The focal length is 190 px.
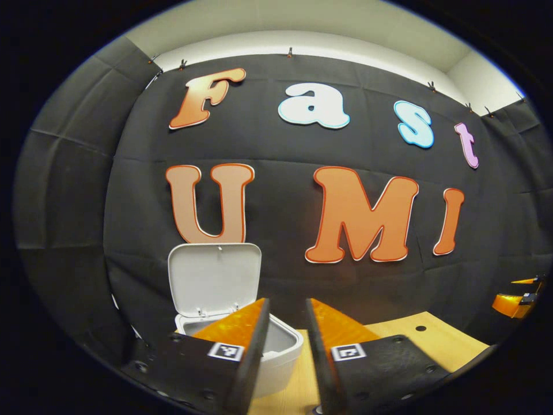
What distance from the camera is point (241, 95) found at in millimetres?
556

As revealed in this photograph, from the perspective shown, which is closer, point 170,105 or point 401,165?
point 401,165

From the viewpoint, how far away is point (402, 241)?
0.514 m

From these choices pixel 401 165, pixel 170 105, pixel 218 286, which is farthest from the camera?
pixel 170 105

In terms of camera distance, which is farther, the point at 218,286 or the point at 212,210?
the point at 212,210

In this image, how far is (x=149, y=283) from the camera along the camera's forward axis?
55.3 centimetres

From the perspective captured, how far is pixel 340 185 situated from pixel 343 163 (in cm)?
8.7

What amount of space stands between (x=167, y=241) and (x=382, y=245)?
0.743m

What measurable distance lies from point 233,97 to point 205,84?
19.7cm

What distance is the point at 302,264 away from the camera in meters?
0.538

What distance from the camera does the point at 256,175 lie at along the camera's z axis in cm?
53.4

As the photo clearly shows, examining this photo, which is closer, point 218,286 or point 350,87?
point 218,286

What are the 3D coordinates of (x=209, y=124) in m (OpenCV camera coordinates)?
(-0.238, -0.332, 0.559)

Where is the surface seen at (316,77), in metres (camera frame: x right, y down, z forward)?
(0.148, -0.590, 0.547)

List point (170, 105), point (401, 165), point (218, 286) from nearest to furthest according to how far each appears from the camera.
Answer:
point (218, 286) → point (401, 165) → point (170, 105)

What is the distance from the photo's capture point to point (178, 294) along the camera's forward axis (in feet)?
0.968

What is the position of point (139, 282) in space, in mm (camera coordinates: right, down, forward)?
(-570, 340, 536)

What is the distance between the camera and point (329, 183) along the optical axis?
50.8 centimetres

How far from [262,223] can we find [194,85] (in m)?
0.742

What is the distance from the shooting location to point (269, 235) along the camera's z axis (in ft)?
1.762

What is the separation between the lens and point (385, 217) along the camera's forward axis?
0.509 metres

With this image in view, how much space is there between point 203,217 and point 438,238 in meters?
0.880

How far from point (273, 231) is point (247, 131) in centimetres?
37.0
